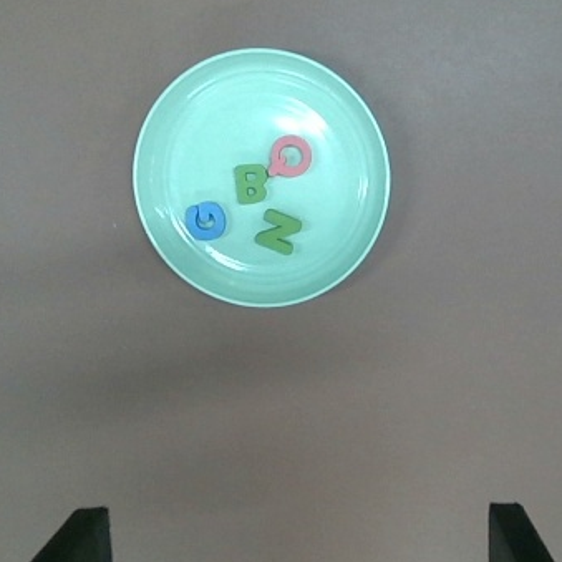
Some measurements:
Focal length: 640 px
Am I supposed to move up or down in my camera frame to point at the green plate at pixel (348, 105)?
up
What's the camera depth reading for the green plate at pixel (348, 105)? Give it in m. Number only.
0.487
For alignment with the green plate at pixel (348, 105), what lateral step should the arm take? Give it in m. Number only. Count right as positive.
0.019
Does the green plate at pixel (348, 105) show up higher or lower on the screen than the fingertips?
higher
